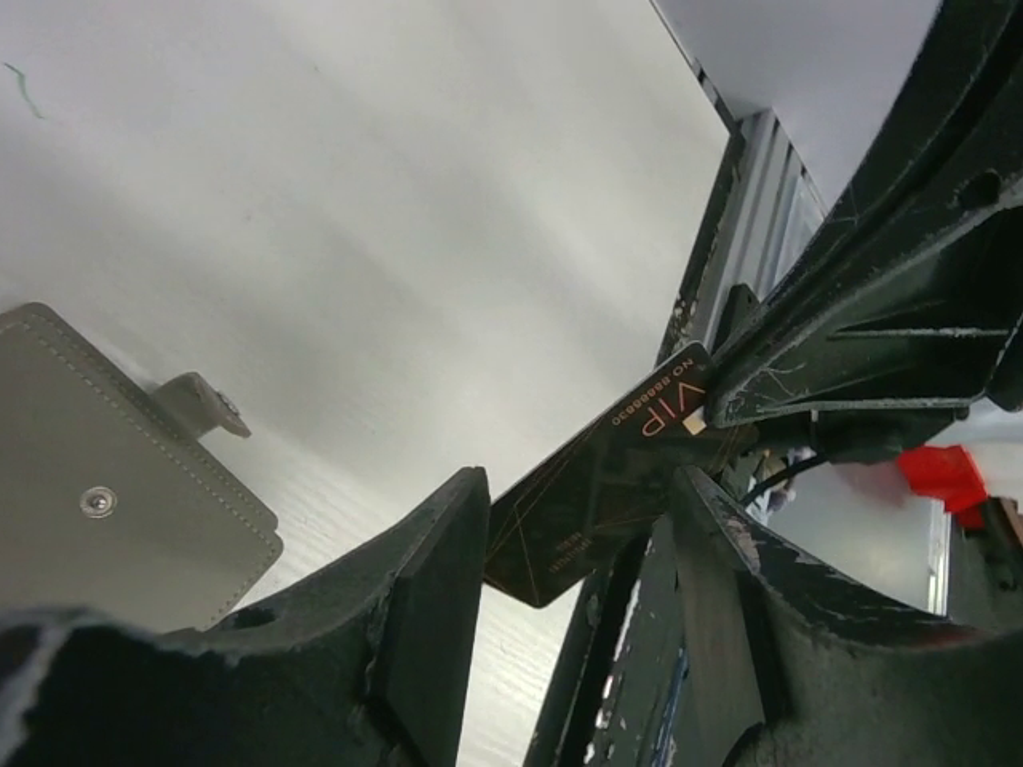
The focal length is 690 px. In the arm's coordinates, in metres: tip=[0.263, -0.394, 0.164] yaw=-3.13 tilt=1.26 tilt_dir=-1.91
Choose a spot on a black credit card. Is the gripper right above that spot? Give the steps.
Black credit card: at (587, 502)
Going straight down, the gripper lands at: (275, 503)
Gap right in the image ≈ 0.028 m
Gap up in the image ≈ -0.004 m
Image right, in the arm's axes = (cos(yaw), sin(yaw)) = (cos(-3.13), sin(-3.13)) = (-1.000, -0.012)
Image up, in the arm's axes = (-sin(yaw), cos(yaw)) = (0.012, -1.000)
Move = gap right × image right + gap up × image up = 0.028 × (-1.000, -0.012) + (-0.004) × (0.012, -1.000) = (-0.028, 0.004) m
Target = tip + move = (0.263, -0.394) + (-0.028, 0.004) = (0.235, -0.390) m
Distance to move = √((-0.028)² + 0.004²) = 0.028 m
Lined up (within 0.02 m)? 0.028 ≥ 0.02, so no
